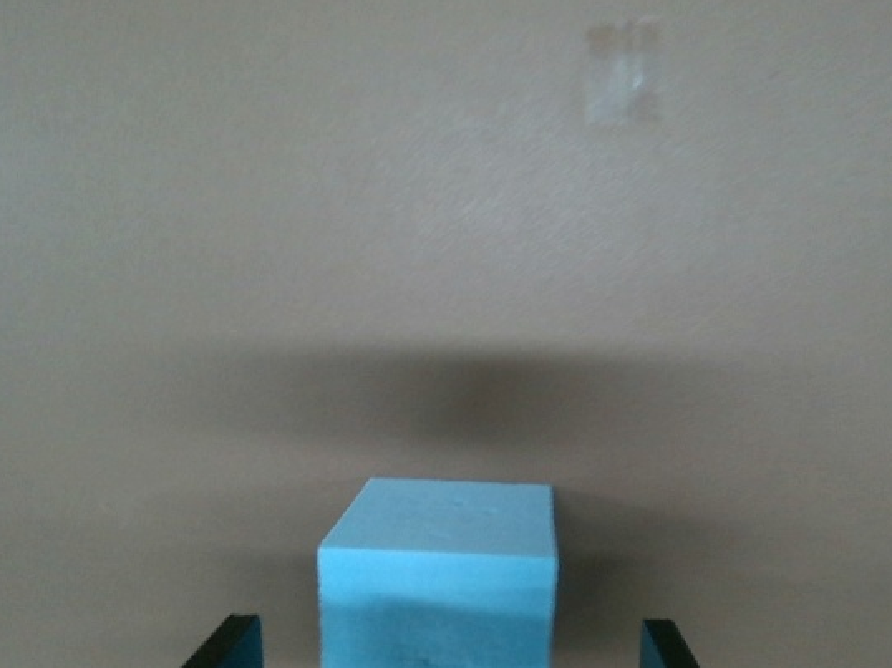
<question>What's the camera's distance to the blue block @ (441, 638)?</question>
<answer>Approximately 15.8 cm</answer>
